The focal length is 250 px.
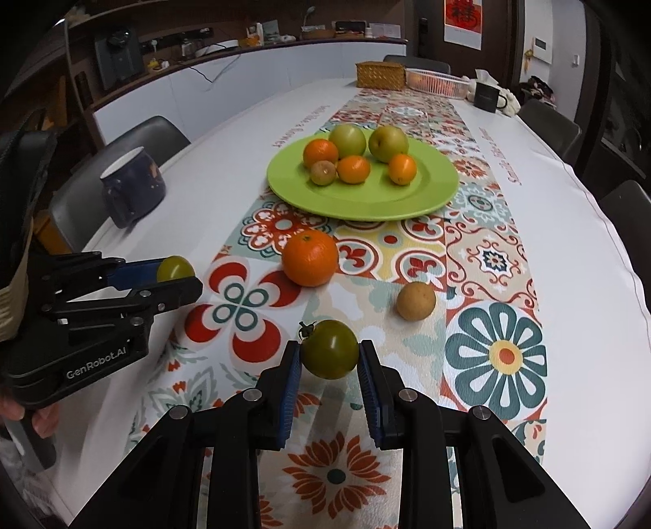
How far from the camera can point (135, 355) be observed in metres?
0.08

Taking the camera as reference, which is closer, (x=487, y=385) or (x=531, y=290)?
(x=487, y=385)

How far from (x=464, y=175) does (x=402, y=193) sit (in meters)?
0.12

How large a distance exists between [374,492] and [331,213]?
0.20 m

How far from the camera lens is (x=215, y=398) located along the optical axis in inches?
5.35

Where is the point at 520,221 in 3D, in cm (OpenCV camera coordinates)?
(21.8, -6.7, 21.9)

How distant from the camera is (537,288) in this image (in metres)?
0.17

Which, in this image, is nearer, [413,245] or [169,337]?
[169,337]

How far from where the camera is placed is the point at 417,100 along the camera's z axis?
0.55 meters

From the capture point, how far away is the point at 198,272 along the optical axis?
20.1cm

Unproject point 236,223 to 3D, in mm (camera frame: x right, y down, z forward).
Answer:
(-94, -57, 236)

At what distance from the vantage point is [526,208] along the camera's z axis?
235 mm

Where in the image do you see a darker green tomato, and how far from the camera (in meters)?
(330, 354), 0.106 meters

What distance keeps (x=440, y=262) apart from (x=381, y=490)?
170mm

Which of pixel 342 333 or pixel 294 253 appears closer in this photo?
pixel 342 333

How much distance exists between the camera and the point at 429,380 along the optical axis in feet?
0.45

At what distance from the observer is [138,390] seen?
13.6 cm

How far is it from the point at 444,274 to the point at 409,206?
0.222 ft
